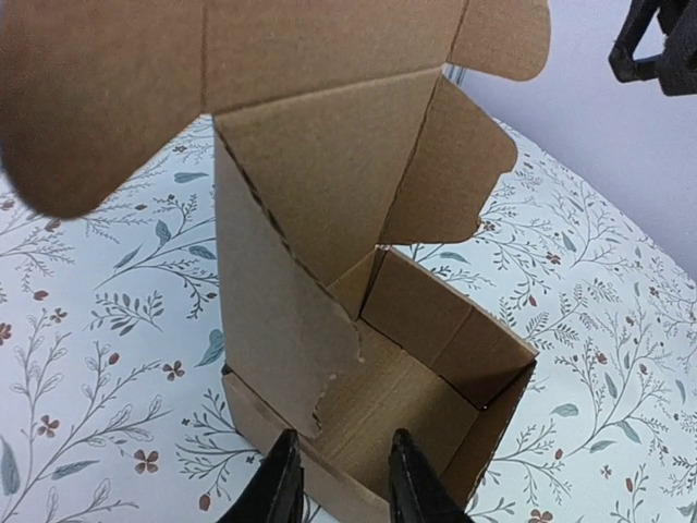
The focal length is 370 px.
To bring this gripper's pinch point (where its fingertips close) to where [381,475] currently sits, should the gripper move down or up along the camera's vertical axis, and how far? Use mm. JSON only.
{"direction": "down", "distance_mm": 60}

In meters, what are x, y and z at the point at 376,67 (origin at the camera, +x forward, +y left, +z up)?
(0.094, -0.009, 0.052)

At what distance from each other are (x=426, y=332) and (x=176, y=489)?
158 millimetres

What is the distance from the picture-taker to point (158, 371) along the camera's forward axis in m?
0.18

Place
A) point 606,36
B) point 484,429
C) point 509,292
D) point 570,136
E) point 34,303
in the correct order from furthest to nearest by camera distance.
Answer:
point 570,136
point 606,36
point 509,292
point 34,303
point 484,429

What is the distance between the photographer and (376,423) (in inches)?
7.38

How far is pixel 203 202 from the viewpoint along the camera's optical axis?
291 mm

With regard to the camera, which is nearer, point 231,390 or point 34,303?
point 231,390

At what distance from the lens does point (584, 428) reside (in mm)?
201

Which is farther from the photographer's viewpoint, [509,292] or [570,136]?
[570,136]

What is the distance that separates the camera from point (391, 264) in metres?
0.20

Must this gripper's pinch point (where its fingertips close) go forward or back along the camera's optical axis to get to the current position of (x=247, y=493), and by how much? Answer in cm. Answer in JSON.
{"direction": "back", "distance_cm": 3.1}

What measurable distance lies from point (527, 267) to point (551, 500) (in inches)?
8.06

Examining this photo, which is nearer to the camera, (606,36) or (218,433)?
(218,433)

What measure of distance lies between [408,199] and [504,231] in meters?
0.22

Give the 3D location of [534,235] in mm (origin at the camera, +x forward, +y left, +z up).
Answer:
(352, -196, 21)

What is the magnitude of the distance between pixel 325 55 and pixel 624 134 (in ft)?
2.04

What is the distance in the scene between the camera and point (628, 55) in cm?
12.2

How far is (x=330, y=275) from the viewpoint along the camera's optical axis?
0.16m

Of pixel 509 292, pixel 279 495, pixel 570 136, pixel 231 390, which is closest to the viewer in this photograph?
pixel 279 495

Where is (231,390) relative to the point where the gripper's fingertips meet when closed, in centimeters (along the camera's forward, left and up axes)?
(4.5, 4.6, -0.1)

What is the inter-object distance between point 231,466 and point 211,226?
0.18 m

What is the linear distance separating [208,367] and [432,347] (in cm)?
12.9

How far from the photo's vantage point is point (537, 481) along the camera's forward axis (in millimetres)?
173

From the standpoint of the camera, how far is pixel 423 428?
18.9 centimetres

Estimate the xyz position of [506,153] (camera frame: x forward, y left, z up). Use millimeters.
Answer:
(137, -65, 41)

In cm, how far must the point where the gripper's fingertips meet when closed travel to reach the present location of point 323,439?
9.5
